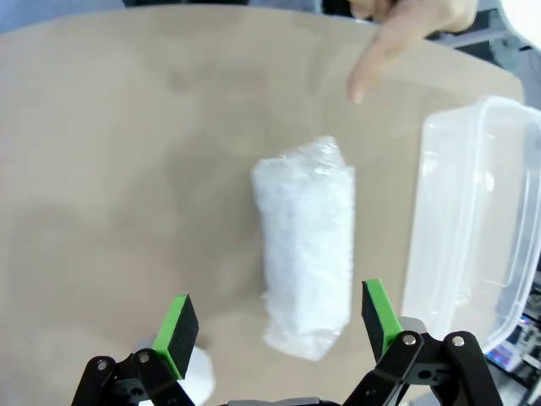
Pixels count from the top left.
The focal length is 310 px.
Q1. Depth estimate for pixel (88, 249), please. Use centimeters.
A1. 24

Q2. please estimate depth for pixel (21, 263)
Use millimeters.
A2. 222

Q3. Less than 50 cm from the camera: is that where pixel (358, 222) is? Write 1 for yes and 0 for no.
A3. 1

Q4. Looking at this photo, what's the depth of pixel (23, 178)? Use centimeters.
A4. 21

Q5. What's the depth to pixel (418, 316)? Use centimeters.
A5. 33

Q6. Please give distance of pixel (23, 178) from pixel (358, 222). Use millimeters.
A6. 338

